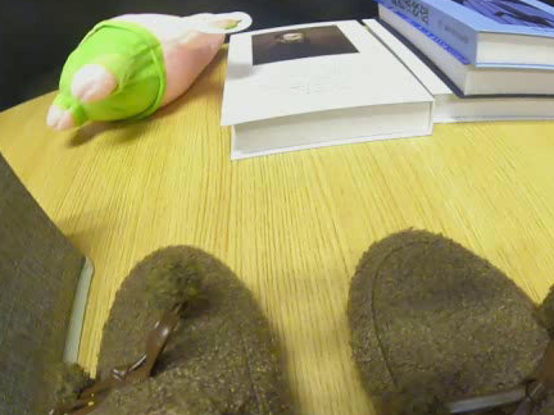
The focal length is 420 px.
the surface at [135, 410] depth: 112 millimeters
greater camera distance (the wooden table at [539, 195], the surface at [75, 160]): the surface at [75, 160]
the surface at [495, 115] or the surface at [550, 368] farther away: the surface at [495, 115]
